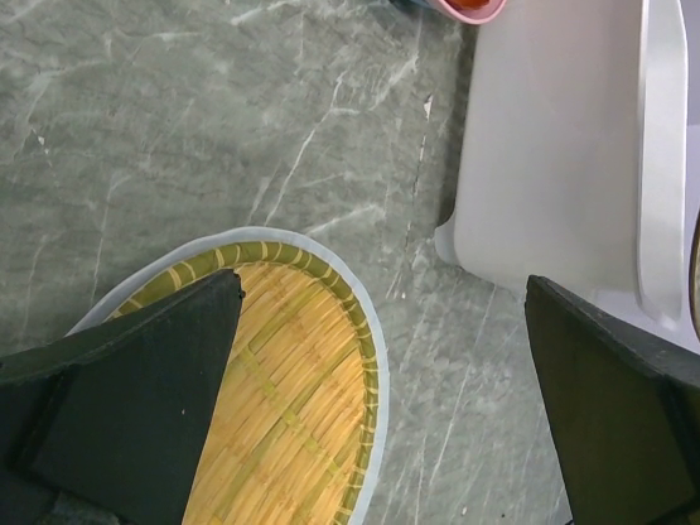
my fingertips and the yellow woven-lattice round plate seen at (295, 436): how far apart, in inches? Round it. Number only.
5
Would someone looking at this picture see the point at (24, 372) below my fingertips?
yes
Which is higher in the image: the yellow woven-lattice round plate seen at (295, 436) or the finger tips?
the finger tips
